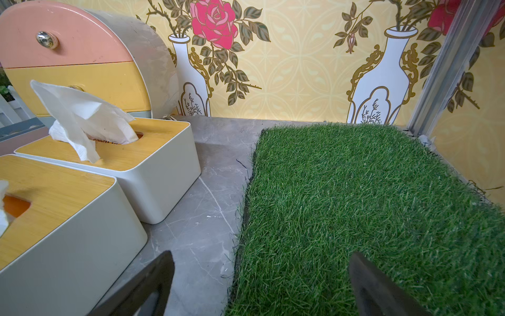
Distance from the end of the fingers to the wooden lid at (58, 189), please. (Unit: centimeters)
22.6 centimeters.
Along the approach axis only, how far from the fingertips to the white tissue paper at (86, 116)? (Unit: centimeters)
13.3 centimeters.
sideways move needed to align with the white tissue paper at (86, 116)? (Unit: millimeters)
Left 194 millimeters.
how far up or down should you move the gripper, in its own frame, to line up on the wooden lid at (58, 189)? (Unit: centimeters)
Down 2.1 centimeters.
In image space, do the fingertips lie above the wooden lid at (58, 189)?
No.
